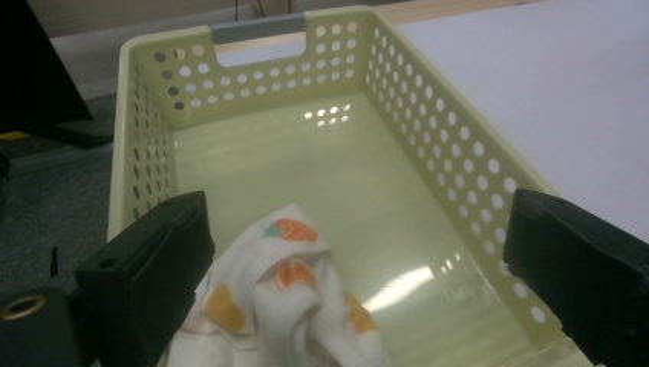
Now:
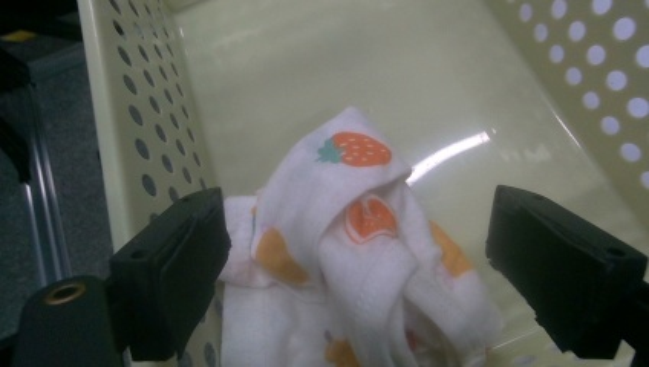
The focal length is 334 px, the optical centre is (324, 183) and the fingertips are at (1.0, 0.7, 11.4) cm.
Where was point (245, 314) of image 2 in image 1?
[188, 352]
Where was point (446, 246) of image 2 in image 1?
[355, 309]
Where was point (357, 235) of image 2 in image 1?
[282, 285]
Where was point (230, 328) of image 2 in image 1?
[174, 362]
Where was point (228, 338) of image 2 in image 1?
out of view
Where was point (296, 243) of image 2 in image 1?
[238, 291]
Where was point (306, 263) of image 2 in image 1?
[243, 305]
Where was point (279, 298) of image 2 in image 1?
[219, 343]
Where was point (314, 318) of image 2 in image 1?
[245, 362]
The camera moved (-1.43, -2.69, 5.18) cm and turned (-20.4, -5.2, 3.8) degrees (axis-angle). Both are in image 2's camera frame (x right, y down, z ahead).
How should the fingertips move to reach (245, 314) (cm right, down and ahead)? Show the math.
Match in image 1: (188, 352)
Lens distortion: small
Corrected for the turn = (188, 352) rotated by (20.4, 5.2, -3.8) degrees = (241, 224)
Disparity in y = 224 - 314 = -90 px
Pixels from centre = 224 - 183 = 41 px
Depth = (focal length * move down - pixels from centre * move ahead) / disparity = (334 * (-2.69) - 41 * 5.18) / (-90) = (-898.46 - 212.38) / (-90) = -1110.84 / (-90) = 12.3 cm
Right of the camera = (x - centre x) * depth / focal length = (245 - 324) * 12.3 / 334 = -2.9 cm
Down from the camera = (y - centre y) * depth / focal length = (314 - 183) * 12.3 / 334 = 4.8 cm
From the fingertips = (right, down, depth) - fingertips = (-2.9, 4.8, 12.3) - (1.0, 0.7, 11.4) = (-3.9, 4.1, 0.9) cm
Would closing now pinch that exact spot? no
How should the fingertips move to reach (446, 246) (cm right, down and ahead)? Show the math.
Match in image 1: (355, 309)
Lens distortion: small
Corrected for the turn = (355, 309) rotated by (20.4, 5.2, -3.8) degrees = (387, 182)
Disparity in y = 182 - 246 = -64 px
Pixels from centre = 182 - 183 = -1 px
Depth = (focal length * move down - pixels from centre * move ahead) / disparity = (334 * (-2.69) - (-1) * 5.18) / (-64) = (-898.46 - (-5.18)) / (-64) = -893.28 / (-64) = 14.0 cm
Right of the camera = (x - centre x) * depth / focal length = (446 - 324) * 14.0 / 334 = 5.1 cm
Down from the camera = (y - centre y) * depth / focal length = (246 - 183) * 14.0 / 334 = 2.6 cm
From the fingertips = (right, down, depth) - fingertips = (5.1, 2.6, 14.0) - (1.0, 0.7, 11.4) = (4.1, 1.9, 2.6) cm
Would closing now pinch that exact spot? no
